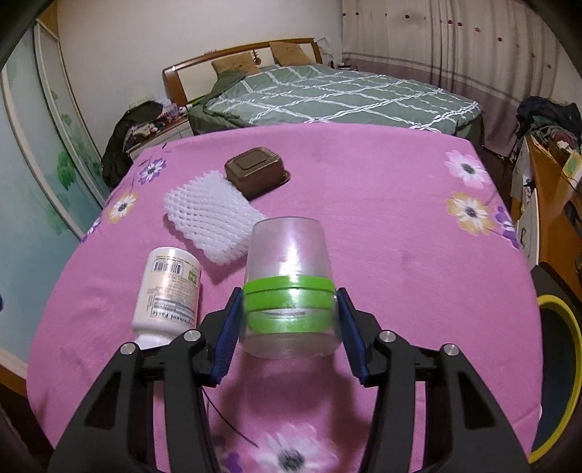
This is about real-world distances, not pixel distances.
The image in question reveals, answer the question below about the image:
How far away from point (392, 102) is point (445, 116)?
329 millimetres

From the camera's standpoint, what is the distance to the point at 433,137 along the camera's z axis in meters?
0.27

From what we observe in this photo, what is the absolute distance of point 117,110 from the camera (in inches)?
54.94

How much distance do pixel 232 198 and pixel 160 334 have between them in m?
0.15

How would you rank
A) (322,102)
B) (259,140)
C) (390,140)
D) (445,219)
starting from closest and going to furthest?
(445,219)
(390,140)
(259,140)
(322,102)

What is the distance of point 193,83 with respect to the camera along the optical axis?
1.68 metres

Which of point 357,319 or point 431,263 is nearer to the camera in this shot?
point 357,319

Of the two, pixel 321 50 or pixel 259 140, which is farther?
pixel 321 50

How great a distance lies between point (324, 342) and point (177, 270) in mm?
107

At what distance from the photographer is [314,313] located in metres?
0.09

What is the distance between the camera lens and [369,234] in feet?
0.63

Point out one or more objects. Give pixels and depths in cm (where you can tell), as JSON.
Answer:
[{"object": "white pill bottle", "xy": [169, 291], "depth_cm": 12.9}, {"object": "pink flowered desk", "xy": [400, 237], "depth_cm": 18.5}, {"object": "clear plastic jar", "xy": [289, 291]}]

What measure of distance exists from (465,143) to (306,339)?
382 millimetres

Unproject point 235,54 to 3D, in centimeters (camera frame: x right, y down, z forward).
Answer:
(-56.4, -193.7, 171.3)

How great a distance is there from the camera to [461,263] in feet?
0.51

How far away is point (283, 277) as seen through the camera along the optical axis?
0.10 metres

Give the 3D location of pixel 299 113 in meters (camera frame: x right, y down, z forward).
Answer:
(0.050, -0.591, 0.946)

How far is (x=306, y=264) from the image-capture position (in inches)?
4.18
